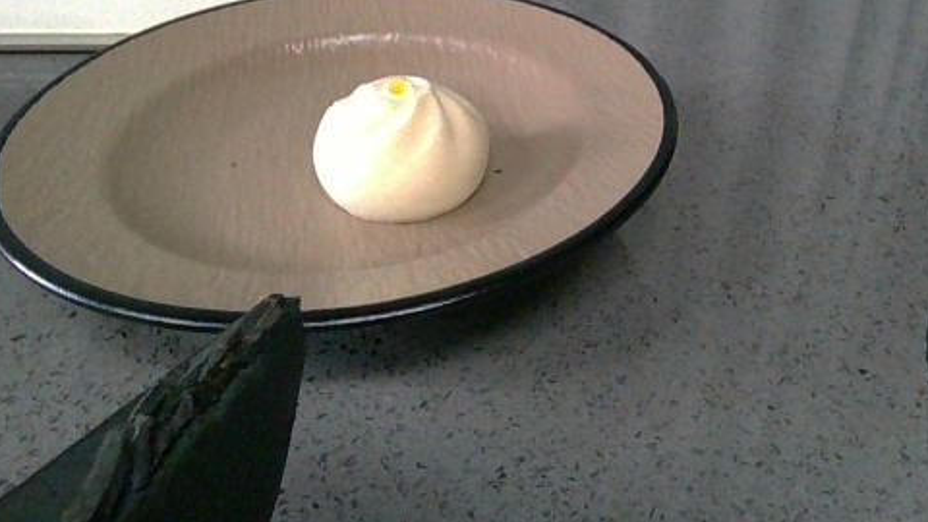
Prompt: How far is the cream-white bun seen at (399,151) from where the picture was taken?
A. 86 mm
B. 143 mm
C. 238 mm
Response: C

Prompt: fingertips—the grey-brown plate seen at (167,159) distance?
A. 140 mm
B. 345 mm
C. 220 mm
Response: C

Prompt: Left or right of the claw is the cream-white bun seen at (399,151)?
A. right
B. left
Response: B

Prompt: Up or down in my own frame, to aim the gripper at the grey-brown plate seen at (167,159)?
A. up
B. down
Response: B

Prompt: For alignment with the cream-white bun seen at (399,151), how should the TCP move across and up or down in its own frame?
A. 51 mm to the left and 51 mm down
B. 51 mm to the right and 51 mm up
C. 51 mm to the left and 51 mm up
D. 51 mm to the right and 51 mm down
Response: A

